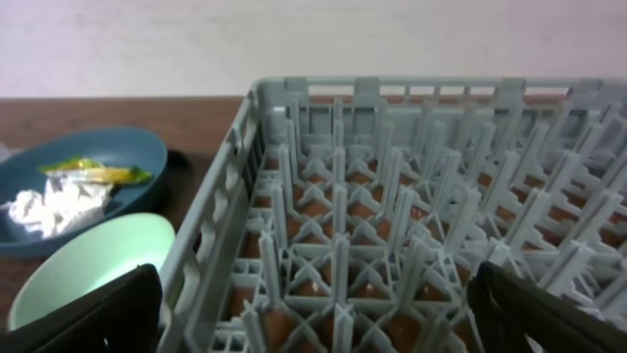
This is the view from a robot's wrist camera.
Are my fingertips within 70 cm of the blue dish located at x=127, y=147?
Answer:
Yes
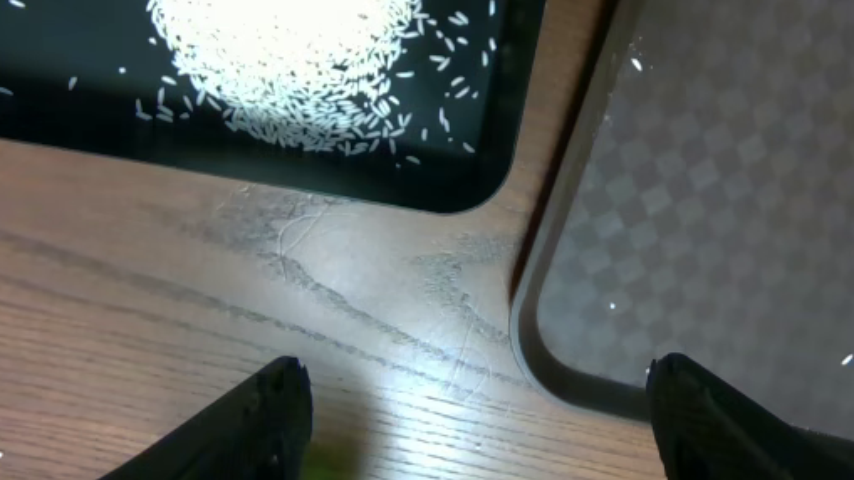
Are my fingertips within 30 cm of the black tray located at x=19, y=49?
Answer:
Yes
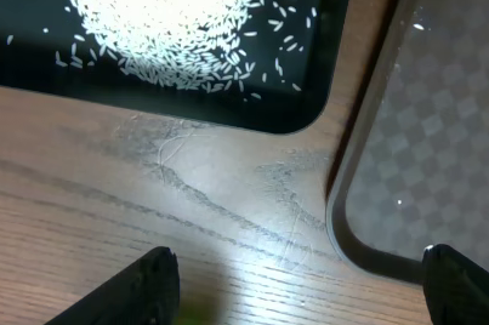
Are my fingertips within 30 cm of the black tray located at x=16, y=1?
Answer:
Yes
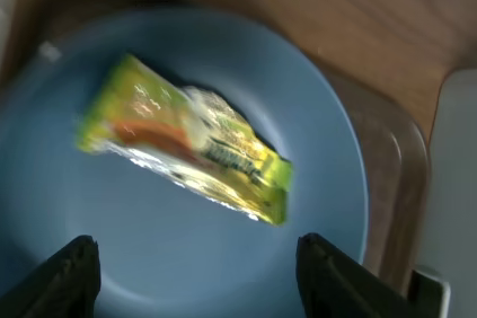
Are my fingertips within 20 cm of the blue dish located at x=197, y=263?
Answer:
Yes
